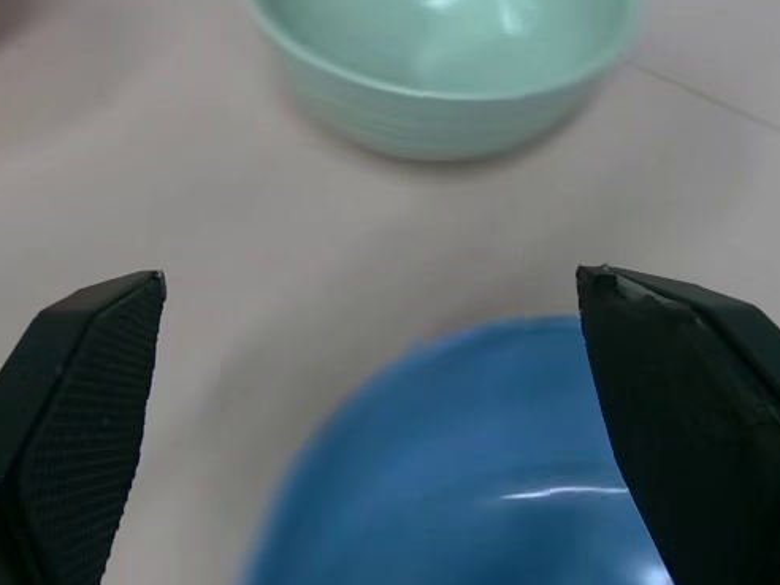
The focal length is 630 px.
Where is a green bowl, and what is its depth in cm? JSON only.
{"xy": [443, 16], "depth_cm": 24.9}
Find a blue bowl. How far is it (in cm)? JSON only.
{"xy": [460, 482], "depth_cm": 14.1}
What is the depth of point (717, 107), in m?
0.23
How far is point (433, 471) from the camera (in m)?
0.14
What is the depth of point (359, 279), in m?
0.18
